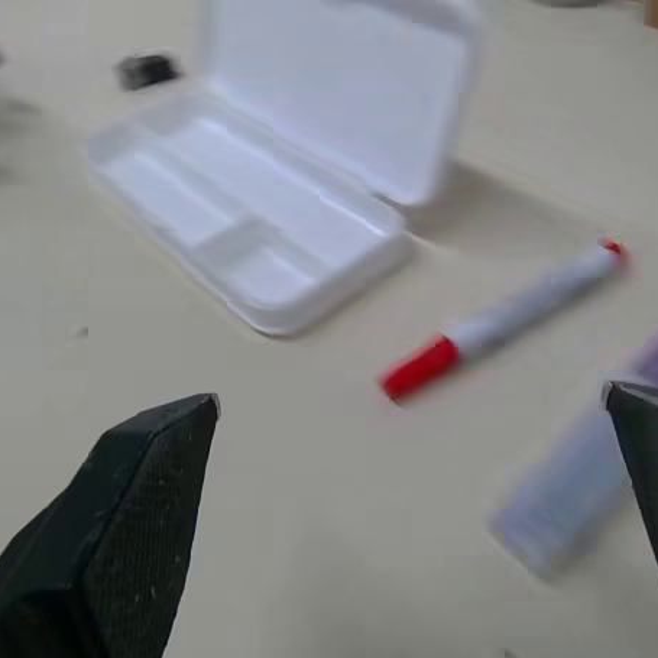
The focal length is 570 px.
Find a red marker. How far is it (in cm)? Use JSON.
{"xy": [496, 326], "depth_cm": 23.4}
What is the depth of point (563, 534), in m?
0.17
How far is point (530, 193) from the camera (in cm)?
29.5
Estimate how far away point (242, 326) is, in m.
0.25
